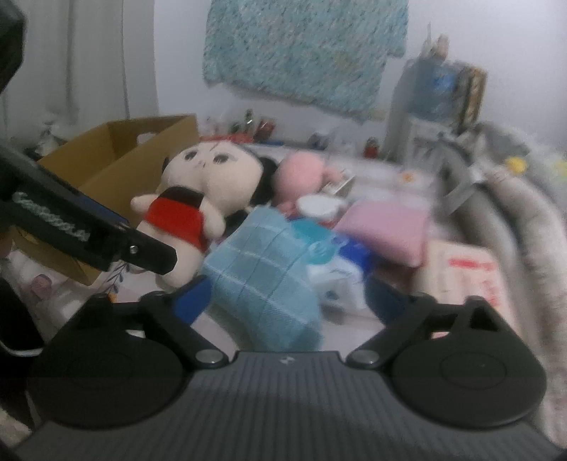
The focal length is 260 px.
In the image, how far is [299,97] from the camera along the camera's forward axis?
1707mm

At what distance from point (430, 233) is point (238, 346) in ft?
1.07

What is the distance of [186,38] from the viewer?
4.567ft

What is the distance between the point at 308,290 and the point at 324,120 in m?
1.75

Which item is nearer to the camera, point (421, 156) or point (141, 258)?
point (141, 258)

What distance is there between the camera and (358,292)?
0.23 metres

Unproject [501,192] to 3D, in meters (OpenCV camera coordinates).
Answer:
(0.311, -0.037, 0.287)

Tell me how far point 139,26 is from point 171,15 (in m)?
0.21

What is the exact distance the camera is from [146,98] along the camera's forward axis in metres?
1.36

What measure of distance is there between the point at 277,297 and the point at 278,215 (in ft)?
0.30

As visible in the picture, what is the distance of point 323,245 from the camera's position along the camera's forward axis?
278 mm

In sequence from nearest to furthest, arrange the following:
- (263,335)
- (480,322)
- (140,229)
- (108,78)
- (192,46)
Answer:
1. (480,322)
2. (263,335)
3. (140,229)
4. (108,78)
5. (192,46)

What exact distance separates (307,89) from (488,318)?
1.84 metres

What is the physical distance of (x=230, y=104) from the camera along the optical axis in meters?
1.86

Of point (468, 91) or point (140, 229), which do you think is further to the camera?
point (468, 91)

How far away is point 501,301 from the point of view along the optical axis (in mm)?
190

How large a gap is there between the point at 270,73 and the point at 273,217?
1.71 metres

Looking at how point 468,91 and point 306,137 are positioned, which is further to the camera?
point 306,137

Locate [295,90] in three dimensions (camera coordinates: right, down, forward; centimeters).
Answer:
(6.4, -88.6, 168.3)

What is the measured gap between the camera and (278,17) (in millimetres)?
1402

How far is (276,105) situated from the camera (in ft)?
5.89

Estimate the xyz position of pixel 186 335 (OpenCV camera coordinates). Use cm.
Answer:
(-2.8, 3.3, 6.4)

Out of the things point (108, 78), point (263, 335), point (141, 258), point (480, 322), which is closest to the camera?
point (480, 322)
